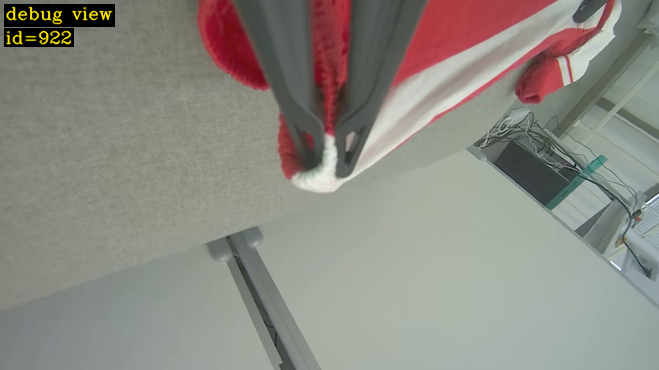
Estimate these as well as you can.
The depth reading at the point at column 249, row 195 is 28.3 cm.
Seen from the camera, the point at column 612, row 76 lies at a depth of 212.0 cm.
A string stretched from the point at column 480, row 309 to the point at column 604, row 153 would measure 251.8 cm.
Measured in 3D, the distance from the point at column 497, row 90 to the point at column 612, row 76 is 265.0 cm.
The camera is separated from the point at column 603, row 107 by 222.0 cm.
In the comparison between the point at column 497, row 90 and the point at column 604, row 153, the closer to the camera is the point at column 497, row 90.
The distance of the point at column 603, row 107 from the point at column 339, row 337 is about 289.2 cm.
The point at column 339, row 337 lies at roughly 54.1 cm from the camera.
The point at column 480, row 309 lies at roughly 66.1 cm from the camera.
